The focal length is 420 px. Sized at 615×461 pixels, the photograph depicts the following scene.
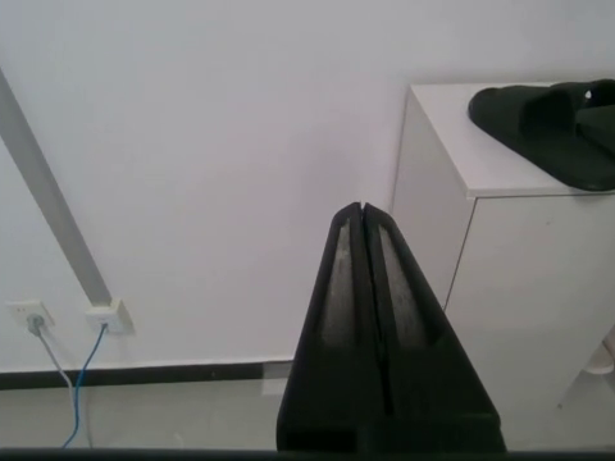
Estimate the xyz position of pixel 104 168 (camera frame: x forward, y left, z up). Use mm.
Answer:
(699, 332, 102)

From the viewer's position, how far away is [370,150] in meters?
0.69

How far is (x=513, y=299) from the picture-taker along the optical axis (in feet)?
1.65

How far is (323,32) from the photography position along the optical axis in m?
0.59

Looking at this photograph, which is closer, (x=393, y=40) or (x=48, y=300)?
(x=393, y=40)

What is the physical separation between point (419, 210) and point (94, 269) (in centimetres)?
63.3

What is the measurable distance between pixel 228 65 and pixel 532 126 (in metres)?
0.41

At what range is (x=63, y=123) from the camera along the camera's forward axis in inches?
25.55

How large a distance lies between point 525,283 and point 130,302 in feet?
2.51

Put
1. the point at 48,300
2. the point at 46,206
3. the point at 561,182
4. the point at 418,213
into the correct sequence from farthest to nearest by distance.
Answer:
the point at 48,300 → the point at 46,206 → the point at 418,213 → the point at 561,182

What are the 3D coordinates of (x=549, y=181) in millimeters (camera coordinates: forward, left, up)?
(404, -240, 49)

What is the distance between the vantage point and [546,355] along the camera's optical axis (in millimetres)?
595

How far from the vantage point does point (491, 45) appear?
60.7cm

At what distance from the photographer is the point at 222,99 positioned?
63.6 cm

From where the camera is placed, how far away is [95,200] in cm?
73.7

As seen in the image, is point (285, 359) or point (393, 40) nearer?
point (393, 40)

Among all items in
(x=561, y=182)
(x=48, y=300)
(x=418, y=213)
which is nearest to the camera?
(x=561, y=182)

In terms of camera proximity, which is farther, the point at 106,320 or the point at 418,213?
the point at 106,320

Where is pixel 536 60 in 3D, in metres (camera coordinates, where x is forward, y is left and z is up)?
(0.625, -0.351, 0.261)

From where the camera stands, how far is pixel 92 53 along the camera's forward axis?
1.932 feet

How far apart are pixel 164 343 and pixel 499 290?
78.3cm

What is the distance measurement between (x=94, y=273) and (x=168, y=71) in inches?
17.43

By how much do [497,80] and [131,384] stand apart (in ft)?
3.52
